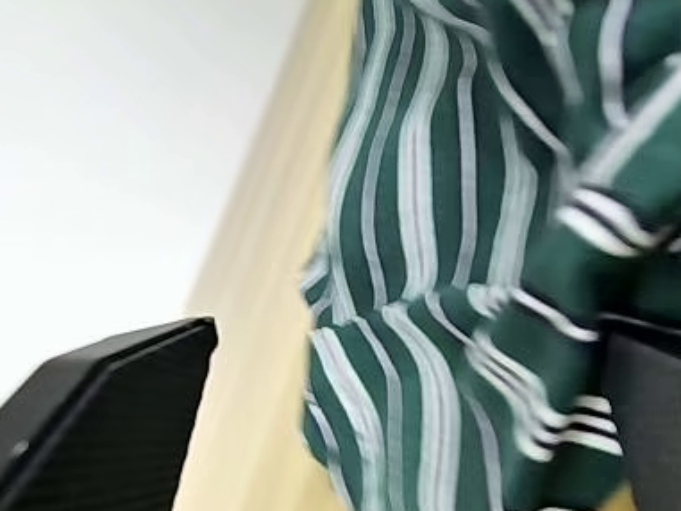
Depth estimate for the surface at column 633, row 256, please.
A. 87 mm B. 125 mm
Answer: A. 87 mm
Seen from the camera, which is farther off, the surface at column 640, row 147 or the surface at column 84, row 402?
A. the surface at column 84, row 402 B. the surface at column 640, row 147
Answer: B. the surface at column 640, row 147
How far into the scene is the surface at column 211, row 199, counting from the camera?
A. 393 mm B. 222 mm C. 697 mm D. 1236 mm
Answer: C. 697 mm
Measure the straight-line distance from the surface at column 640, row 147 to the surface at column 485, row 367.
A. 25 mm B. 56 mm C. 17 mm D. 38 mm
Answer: B. 56 mm
